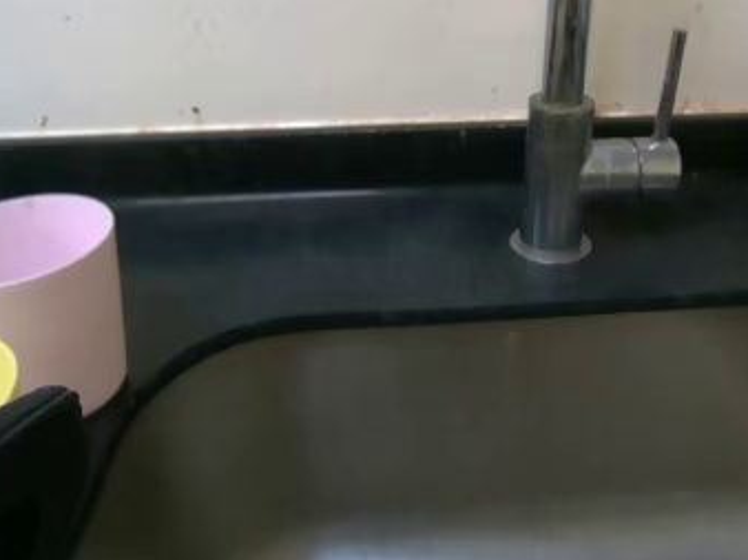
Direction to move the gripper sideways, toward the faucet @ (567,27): right.
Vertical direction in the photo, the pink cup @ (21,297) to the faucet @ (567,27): up.
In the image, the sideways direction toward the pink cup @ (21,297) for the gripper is left.
